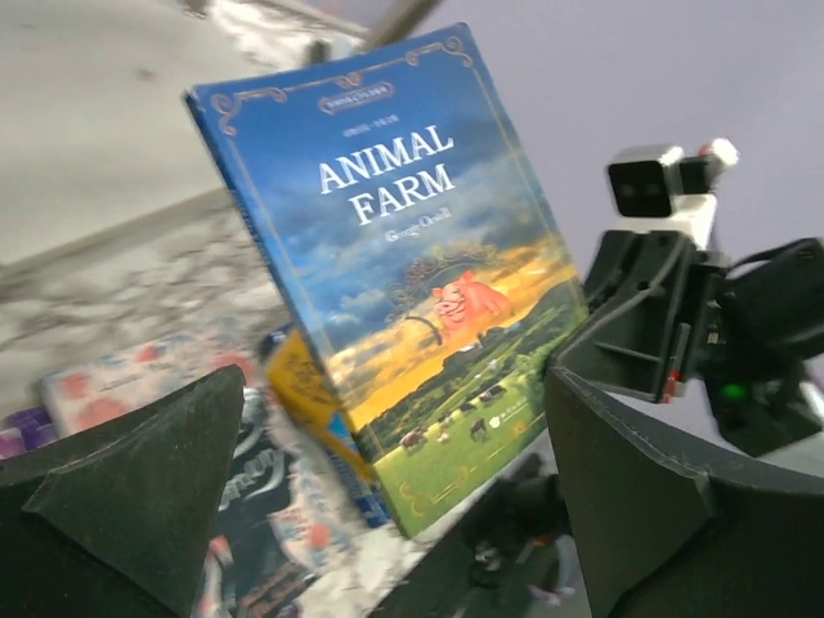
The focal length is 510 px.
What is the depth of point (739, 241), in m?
0.667
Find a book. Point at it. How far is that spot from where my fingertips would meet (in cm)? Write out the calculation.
Where the fingertips would meet: pixel (393, 379), depth: about 14.9 cm
Book: pixel (381, 180), depth: about 23.2 cm
Forward = object depth - fingertip depth = 23.2 - 14.9 = 8.3 cm
Right of the fingertips: about -0.9 cm
Down from the fingertips: about -8.1 cm
Straight-line distance = sqrt(forward^2 + right^2 + down^2) = sqrt(8.3^2 + (-0.9)^2 + (-8.1)^2) = 11.6 cm
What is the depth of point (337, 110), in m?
0.229
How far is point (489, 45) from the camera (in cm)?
79.6
